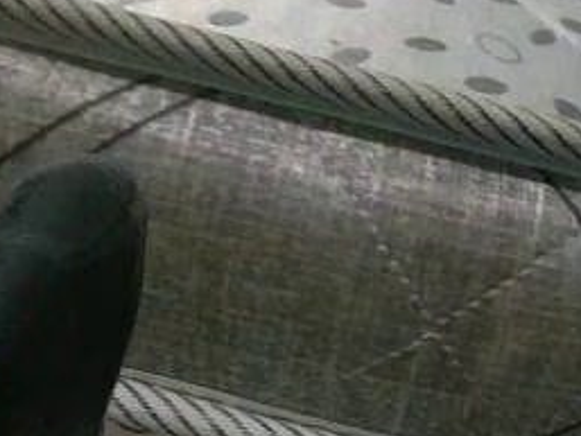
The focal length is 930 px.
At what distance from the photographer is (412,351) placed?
18.3 centimetres

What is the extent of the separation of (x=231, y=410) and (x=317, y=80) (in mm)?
71

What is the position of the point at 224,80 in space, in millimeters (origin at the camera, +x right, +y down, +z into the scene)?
(-13, -27, 183)

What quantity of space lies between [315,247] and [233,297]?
2.0 centimetres

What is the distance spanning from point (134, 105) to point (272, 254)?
1.56 inches

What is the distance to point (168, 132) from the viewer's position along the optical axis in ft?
0.59

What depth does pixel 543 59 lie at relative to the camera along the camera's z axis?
0.20 m

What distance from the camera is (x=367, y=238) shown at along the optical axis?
179 mm

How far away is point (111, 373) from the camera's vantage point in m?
0.10

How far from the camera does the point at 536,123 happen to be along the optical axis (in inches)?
7.02

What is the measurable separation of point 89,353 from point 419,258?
0.333 feet

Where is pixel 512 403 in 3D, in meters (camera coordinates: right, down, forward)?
(0.045, 0.037, 0.185)

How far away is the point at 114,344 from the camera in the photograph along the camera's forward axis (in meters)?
0.09

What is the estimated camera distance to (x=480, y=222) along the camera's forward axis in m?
0.18

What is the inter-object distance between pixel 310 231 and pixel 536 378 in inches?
2.11

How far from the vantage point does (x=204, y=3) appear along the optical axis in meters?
0.20

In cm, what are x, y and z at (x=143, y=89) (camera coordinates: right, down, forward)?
(-2.8, -2.6, 18.3)
